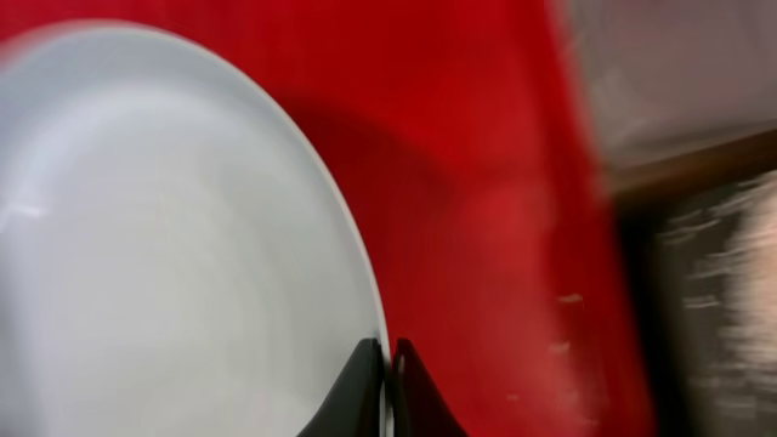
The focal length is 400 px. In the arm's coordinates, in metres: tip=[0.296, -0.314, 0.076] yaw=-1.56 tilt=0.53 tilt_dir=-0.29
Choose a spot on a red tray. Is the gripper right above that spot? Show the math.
Red tray: pixel (487, 182)
Spot straight below the gripper: (354, 304)
Offset right in the image ~ 0.063 m
Offset up in the image ~ 0.056 m
Image right, in the arm's axes = (cos(yaw), sin(yaw)) = (cos(-1.56), sin(-1.56)) = (0.011, -1.000)
Image up, in the arm's axes = (-sin(yaw), cos(yaw)) = (1.000, 0.011)
Move = offset right * image right + offset up * image up = 0.063 * (0.011, -1.000) + 0.056 * (1.000, 0.011) = (0.057, -0.062) m
Goal = tip + move = (0.296, -0.314) + (0.057, -0.062) = (0.353, -0.376) m
Length of the move = sqrt(0.057**2 + (-0.062)**2) = 0.084 m
Lined up (within 0.02 m)? 0.084 >= 0.02, so no
